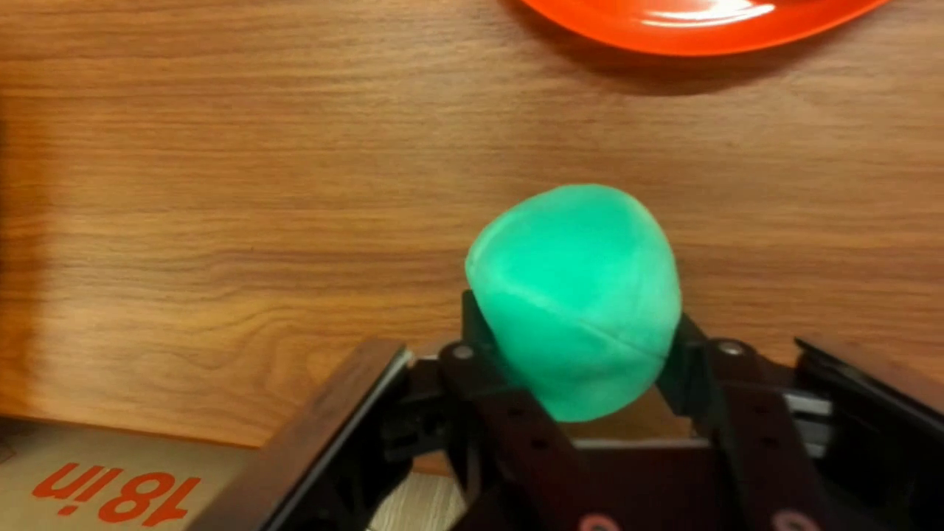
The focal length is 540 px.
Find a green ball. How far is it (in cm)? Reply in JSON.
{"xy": [583, 251], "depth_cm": 13.8}
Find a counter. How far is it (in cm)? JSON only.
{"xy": [221, 184], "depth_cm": 22.6}
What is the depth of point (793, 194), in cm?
18.4
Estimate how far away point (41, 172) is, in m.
0.243
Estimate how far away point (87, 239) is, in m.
0.241
